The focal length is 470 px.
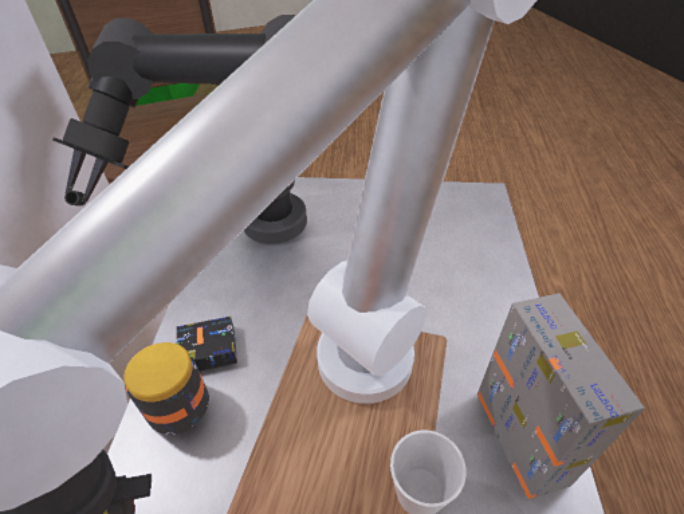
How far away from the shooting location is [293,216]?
0.89 metres

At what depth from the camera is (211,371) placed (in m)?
0.70

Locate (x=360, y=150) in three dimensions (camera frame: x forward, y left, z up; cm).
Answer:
(226.5, -8.9, 51.1)

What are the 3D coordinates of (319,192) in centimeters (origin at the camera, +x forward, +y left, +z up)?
(100.1, 4.7, 13.7)

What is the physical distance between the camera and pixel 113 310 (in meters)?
0.29

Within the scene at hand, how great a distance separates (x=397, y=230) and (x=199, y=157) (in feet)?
0.83

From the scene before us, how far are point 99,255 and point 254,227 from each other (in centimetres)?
58.6

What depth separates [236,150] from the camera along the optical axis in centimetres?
30.6

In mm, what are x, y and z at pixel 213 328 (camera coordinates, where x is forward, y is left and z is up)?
(715, 194, -108)

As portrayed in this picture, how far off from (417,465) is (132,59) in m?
0.74

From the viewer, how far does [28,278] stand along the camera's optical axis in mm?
287

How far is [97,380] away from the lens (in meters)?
0.29

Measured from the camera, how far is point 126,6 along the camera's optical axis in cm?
142.3

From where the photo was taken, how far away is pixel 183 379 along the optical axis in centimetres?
57.5

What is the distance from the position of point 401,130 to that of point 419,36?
106mm

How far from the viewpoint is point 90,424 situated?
12.03 inches
